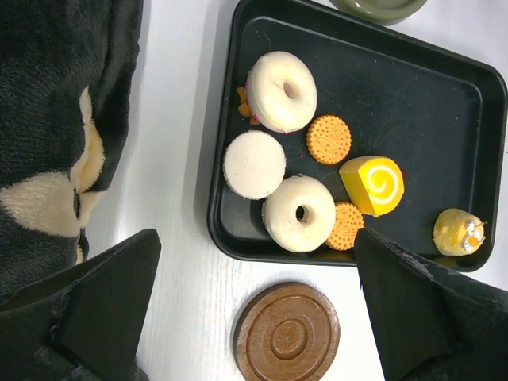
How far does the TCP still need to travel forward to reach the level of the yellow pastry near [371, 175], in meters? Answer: 0.138 m forward.
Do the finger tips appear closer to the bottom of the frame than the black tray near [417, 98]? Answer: Yes.
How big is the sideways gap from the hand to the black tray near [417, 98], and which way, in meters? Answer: 0.182 m right, more or less.
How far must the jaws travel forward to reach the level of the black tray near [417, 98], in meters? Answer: It's 0.246 m.
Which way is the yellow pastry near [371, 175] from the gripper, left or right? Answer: That's right.
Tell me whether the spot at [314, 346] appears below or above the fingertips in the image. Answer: In the image, the spot at [314, 346] is below the fingertips.
